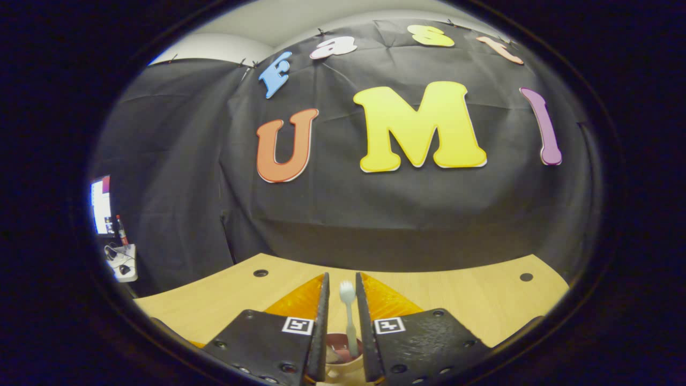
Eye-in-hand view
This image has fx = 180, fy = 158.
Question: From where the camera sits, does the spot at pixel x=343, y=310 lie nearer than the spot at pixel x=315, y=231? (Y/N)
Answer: Y

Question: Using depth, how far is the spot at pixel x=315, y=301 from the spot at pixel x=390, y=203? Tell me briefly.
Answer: Around 404 mm, point to point.

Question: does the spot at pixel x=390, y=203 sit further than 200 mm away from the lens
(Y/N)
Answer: Y

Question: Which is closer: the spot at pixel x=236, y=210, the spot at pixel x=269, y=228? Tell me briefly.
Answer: I'd say the spot at pixel x=269, y=228.

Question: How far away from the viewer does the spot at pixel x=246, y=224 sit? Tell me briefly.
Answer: That's 731 mm.

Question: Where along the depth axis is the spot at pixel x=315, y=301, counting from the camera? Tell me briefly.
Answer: It's roughly 86 mm from the lens.

